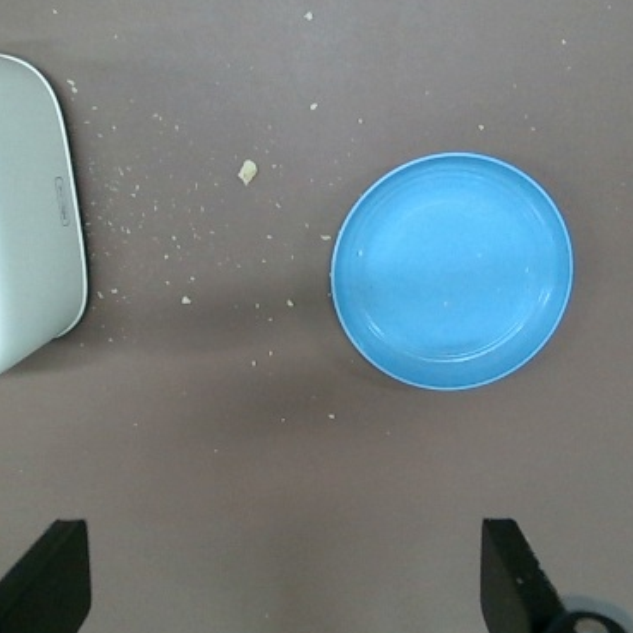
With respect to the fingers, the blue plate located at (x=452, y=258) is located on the right.
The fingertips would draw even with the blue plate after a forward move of 40.3 centimeters.
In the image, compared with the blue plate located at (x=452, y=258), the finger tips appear lower.
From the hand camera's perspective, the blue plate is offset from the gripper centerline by 4.7 centimeters up.
